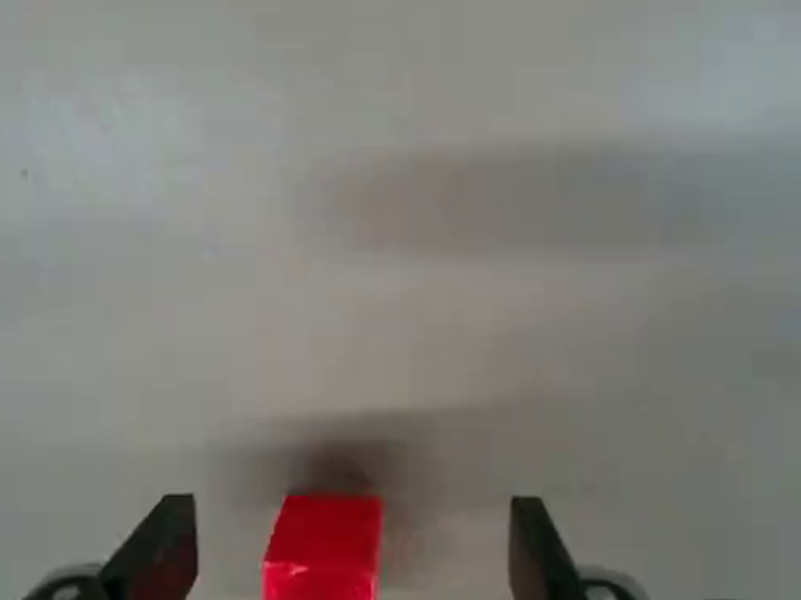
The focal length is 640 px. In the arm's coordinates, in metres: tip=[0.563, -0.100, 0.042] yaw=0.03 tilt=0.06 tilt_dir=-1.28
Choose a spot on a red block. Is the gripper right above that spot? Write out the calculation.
Red block: at (325, 584)
Where the gripper would land: (362, 455)
Error right in the image ≈ -0.008 m
Error up in the image ≈ -0.020 m
Image right, in the arm's axes = (cos(yaw), sin(yaw)) = (cos(0.03), sin(0.03)) = (1.000, 0.030)
Image up, in the arm's axes = (-sin(yaw), cos(yaw)) = (-0.030, 1.000)
Move = error right · image right + error up · image up = -0.008 · (1.000, 0.030) + (-0.020) · (-0.030, 1.000) = (-0.007, -0.020) m
Goal = tip + move = (0.563, -0.100) + (-0.007, -0.020) = (0.556, -0.120) m
Length of the move = √((-0.007)² + (-0.020)²) = 0.021 m
Lined up (within 0.02 m)? 0.021 ≥ 0.02, so no
